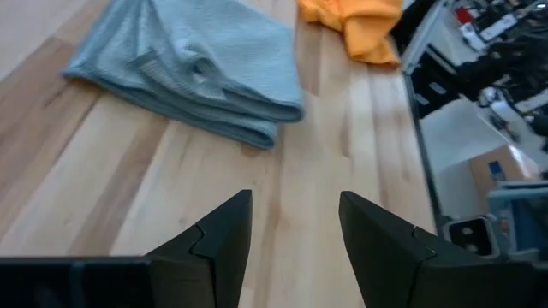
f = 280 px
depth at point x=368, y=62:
43.6 centimeters.
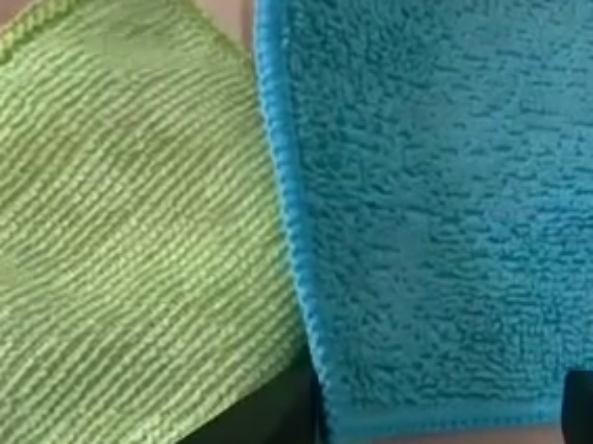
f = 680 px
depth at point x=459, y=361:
12.7 centimeters.
